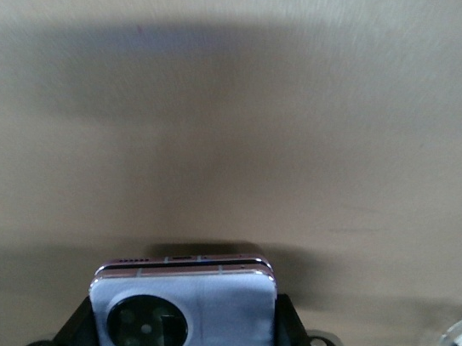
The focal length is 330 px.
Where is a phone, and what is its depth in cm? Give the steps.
Location: (184, 320)
Edge pixels: (95, 320), (273, 320)
Apparent span = 273 - 95 = 178 px
Actual span: about 7.1 cm
Distance from the camera = focal length * actual span / apparent span = 330 * 7.1 / 178 = 13.2 cm
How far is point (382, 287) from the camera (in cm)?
14.8
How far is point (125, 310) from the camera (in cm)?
12.5
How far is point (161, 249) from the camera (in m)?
0.152
